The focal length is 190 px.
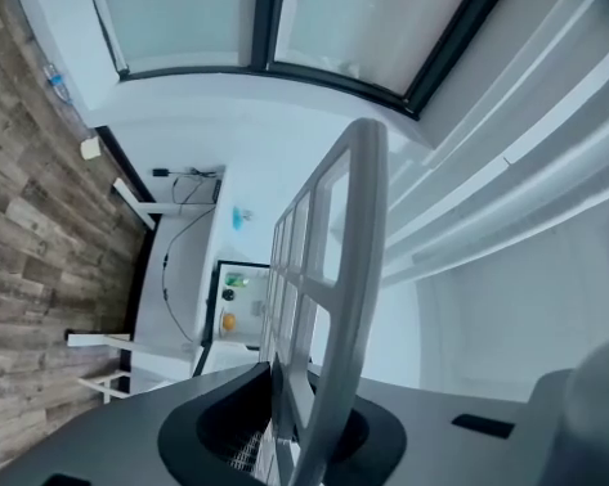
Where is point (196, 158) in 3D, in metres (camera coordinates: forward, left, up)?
(0.940, 0.578, 0.483)

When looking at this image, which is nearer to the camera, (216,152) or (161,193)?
(216,152)

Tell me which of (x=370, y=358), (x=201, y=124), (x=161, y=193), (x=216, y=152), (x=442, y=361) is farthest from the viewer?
(x=442, y=361)

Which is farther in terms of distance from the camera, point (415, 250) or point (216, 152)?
point (415, 250)

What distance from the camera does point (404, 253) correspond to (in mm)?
1384

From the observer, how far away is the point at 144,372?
0.889 meters

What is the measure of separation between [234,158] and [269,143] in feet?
0.714

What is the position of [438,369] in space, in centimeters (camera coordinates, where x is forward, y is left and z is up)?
(155.7, -140.7, -122.2)

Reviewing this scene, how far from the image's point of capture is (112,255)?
0.883 meters

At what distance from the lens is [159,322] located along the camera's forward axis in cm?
104.9

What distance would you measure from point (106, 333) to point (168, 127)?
1290mm

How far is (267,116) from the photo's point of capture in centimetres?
76.6

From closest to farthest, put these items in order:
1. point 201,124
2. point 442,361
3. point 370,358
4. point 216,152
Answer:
point 201,124 → point 216,152 → point 370,358 → point 442,361

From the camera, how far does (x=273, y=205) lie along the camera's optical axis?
137.6cm

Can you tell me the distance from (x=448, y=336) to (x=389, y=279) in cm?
114.7

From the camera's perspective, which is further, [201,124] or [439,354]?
[439,354]

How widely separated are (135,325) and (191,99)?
144.3 cm

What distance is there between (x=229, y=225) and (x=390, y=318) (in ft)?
4.980

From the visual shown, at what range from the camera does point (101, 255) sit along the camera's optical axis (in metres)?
0.777

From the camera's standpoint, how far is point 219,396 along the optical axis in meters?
0.056

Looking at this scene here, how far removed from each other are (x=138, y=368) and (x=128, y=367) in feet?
0.277

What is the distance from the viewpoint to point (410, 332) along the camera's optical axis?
5.238ft

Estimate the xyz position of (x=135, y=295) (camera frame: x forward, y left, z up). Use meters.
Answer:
(1.067, 1.225, -0.357)
